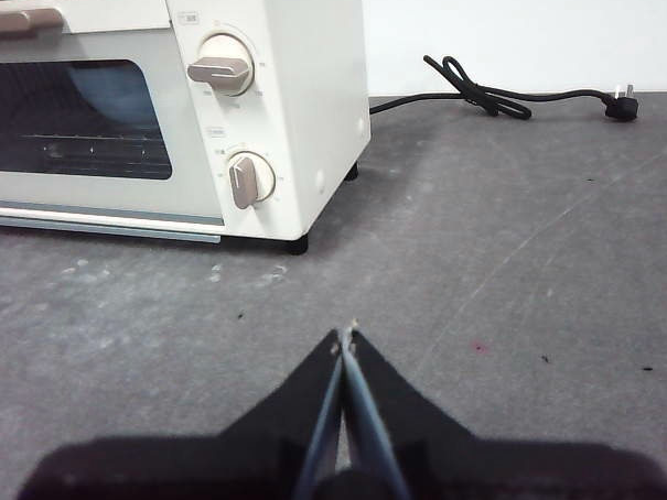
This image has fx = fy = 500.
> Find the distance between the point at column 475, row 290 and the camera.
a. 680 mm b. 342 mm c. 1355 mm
b
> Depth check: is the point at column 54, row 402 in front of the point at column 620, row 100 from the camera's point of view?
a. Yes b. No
a
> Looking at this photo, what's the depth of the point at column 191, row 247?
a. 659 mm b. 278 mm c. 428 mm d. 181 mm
c
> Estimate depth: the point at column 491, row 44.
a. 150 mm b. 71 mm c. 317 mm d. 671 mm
d
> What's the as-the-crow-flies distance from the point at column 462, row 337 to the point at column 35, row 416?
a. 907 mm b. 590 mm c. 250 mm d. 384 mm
c
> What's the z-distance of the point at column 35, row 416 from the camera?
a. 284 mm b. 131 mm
a
